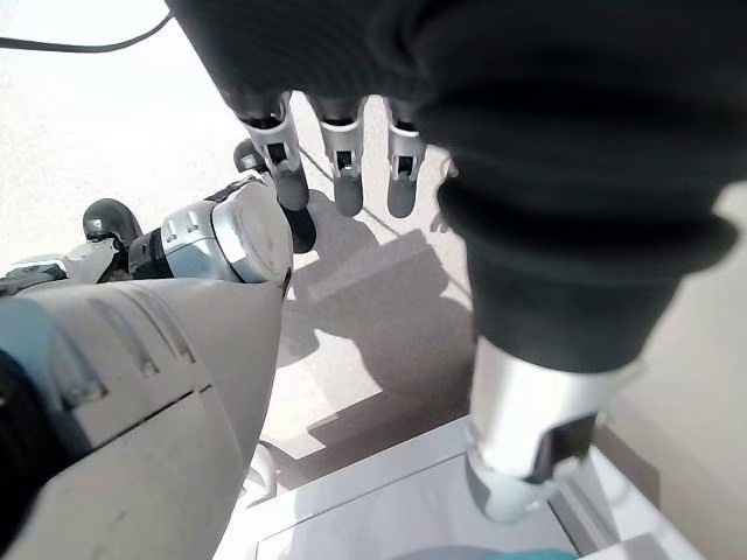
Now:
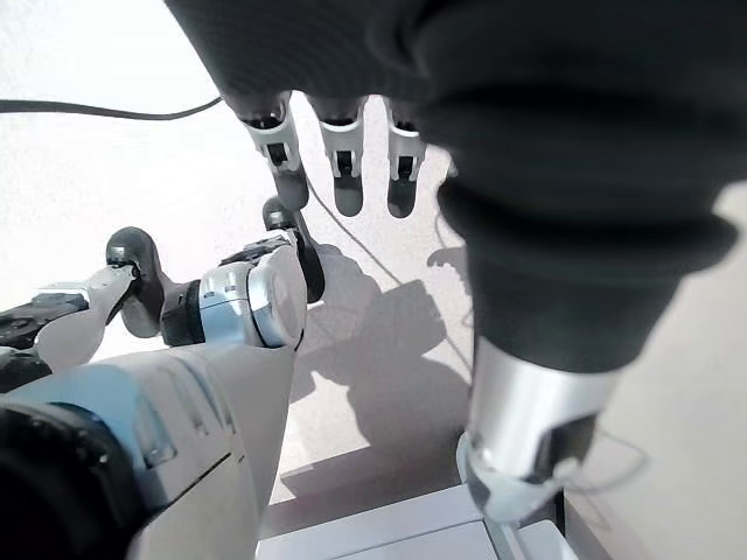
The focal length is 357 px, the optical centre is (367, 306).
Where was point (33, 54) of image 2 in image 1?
out of view
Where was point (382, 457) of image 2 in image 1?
[403, 397]
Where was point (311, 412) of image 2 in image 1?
[326, 364]
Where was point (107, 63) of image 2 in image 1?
[39, 20]
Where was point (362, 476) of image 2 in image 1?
[386, 417]
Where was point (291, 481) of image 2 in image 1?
[318, 431]
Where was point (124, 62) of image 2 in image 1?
[56, 15]
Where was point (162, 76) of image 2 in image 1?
[100, 23]
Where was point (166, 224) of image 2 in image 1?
[139, 191]
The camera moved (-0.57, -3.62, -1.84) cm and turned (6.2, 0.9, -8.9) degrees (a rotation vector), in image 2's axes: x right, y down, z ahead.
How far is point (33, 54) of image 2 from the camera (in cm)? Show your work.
In image 1: out of view, so can't triangulate
Depth ~ 54.5 cm
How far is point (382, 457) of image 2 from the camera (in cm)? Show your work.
In image 1: (403, 397)
Lens distortion: small
With the camera's turn undone = (403, 397) rotated by (-6.2, -0.9, 8.9) degrees = (380, 443)
Shift in y = 443 - 457 = -14 px
Pixels from centre = 443 - 306 = 137 px
Depth = (focal length * move down - pixels from centre * move ahead) / shift = (357 * (-3.62) - 137 * (-1.84)) / (-14) = (-1292.34 - (-252.08)) / (-14) = -1040.26 / (-14) = 74.3 cm
